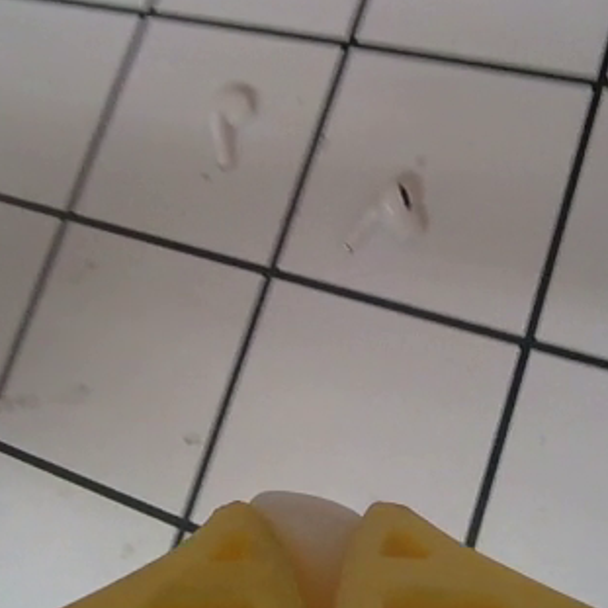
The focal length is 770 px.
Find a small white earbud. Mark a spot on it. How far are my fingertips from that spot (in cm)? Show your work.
Where the fingertips would meet: pixel (319, 558), depth ≈ 9.3 cm
Small white earbud: pixel (235, 108), depth ≈ 32.5 cm
Ahead = object depth - fingertip depth = 32.5 - 9.3 = 23.2 cm
Right of the fingertips ≈ -3.0 cm
Down from the fingertips ≈ -10.4 cm
Distance = √(ahead² + right² + down²) = √(23.2² + (-3.0)² + (-10.4)²) = 25.6 cm
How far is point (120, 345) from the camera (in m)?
0.31
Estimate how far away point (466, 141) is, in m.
0.29
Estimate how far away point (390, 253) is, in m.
0.29
